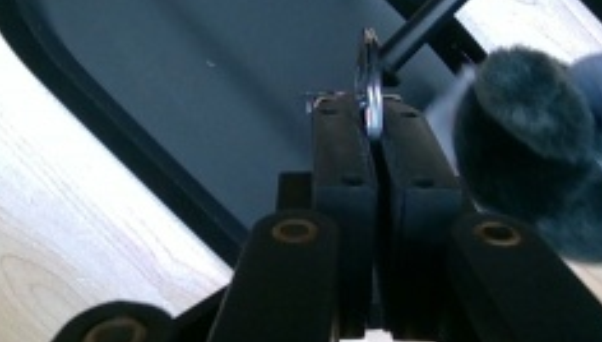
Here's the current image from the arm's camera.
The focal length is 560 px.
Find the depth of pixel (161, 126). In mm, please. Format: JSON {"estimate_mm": 282}
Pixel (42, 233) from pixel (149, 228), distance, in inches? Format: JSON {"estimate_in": 2.2}
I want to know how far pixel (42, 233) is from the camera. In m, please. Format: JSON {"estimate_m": 0.294}
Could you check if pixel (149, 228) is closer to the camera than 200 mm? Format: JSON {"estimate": false}
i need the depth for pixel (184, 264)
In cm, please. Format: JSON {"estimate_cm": 29.5}
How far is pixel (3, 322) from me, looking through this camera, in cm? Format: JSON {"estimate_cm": 30.2}
